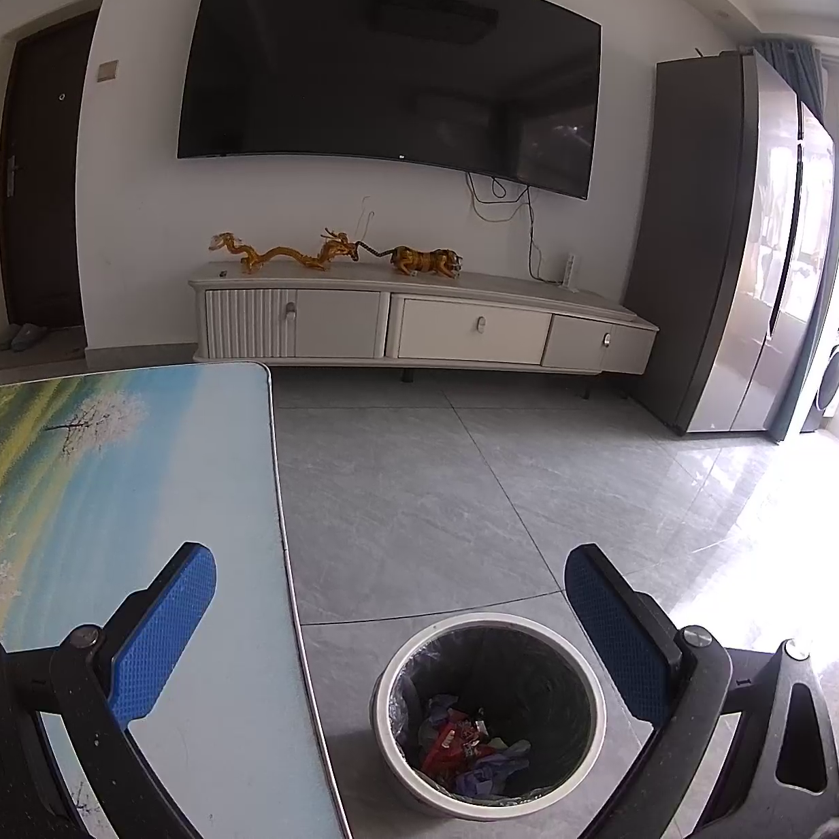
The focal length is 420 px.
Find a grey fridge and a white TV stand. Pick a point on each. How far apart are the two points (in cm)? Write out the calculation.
Grey fridge: at (709, 299), depth ≈ 123.7 cm
White TV stand: at (354, 311), depth ≈ 128.3 cm
Difference in the image plane ≈ 137.8 cm
Depth difference = 128.3 - 123.7 = 4.6 cm
Total distance = √(difference in the image plane² + depth difference²) = √(137.8² + 4.6²) = 137.9 cm
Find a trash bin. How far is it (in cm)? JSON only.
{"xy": [512, 671], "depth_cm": 45.1}
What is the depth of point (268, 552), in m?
0.255
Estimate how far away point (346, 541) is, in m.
0.873
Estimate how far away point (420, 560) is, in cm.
85.2
